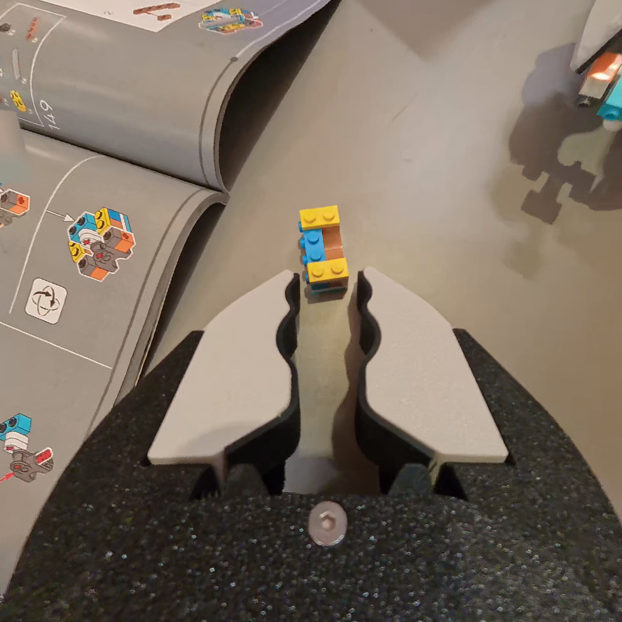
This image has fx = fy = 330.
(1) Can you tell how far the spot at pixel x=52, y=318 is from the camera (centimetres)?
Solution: 14 cm.
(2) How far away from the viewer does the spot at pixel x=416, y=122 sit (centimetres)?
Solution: 17 cm.
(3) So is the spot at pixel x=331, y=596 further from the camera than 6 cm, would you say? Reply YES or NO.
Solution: NO.
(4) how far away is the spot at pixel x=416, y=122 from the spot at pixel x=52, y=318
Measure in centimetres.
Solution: 19 cm.
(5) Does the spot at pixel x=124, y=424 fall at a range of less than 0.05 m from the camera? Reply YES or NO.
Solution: NO.
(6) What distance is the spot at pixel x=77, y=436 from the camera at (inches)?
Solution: 6 in.
